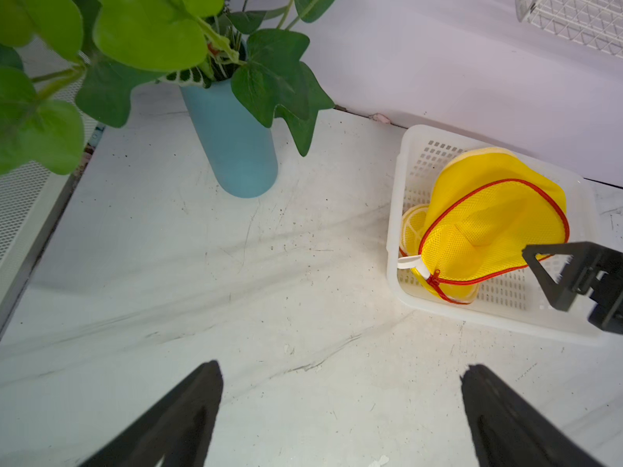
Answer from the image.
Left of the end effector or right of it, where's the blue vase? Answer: left
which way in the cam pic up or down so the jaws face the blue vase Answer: up
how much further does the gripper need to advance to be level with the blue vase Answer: about 249 millimeters
